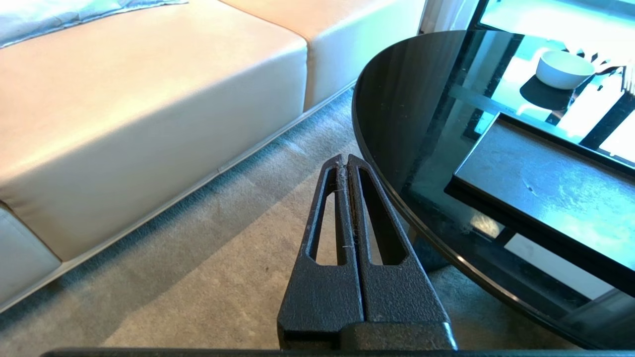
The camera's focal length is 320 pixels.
Along the camera's viewing axis, pixel (x=306, y=167) is 1151 mm out.
Pixel (x=458, y=66) lies at roughly 805 mm from the camera.
Measured point to point, pixel (x=306, y=167) and pixel (x=106, y=178) are 637 mm apart.
Pixel (x=532, y=204) sits 497 mm from the camera.
